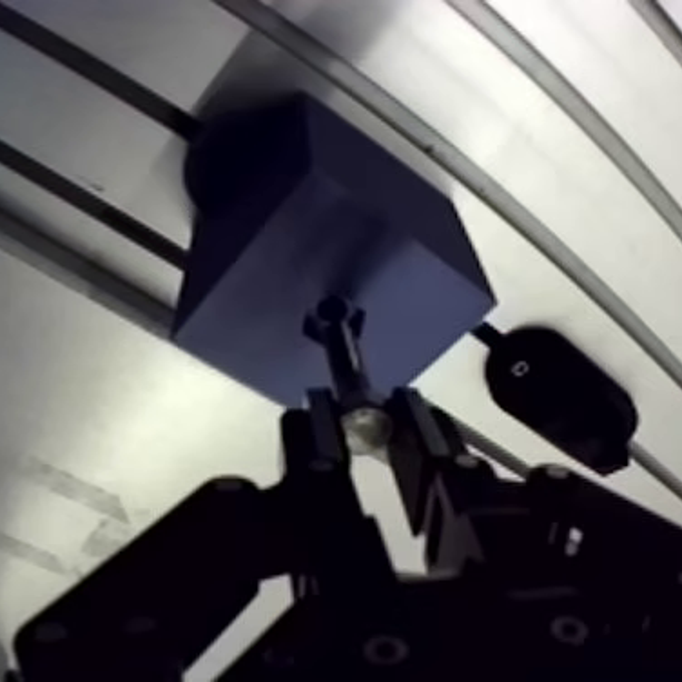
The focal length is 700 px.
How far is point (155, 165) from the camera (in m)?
0.26
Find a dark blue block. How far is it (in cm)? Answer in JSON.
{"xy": [321, 225], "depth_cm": 19.4}
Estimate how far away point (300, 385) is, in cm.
23.1
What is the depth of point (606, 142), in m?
0.25
